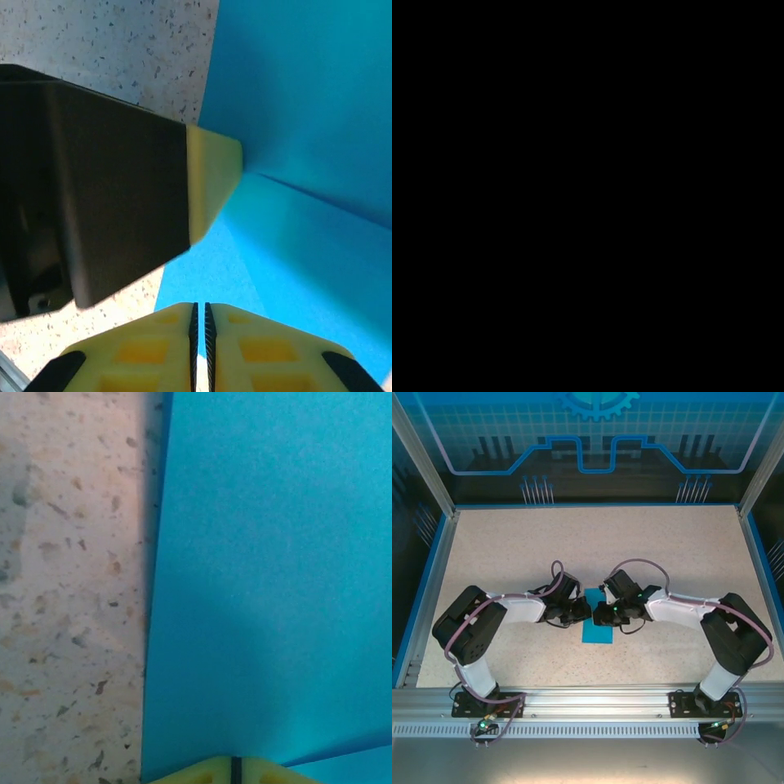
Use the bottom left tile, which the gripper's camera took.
How far should the hand move laterally to line up with the paper at pixel column 315, row 555 (centimetres)? Answer in a sentence.
=> To line the gripper up with the paper at pixel column 315, row 555, it needs to move 1.7 centimeters right.
Estimate how far from the lens the paper at pixel column 315, row 555 is. (in centimetres) Answer in a sentence.
=> From the viewpoint of this photo, the paper at pixel column 315, row 555 is 9.2 centimeters away.
The paper at pixel column 315, row 555: does the gripper go up or down in its camera picture to point straight at it? Answer in a sentence.
=> To line up on the paper at pixel column 315, row 555, the camera view shows the gripper should go up.
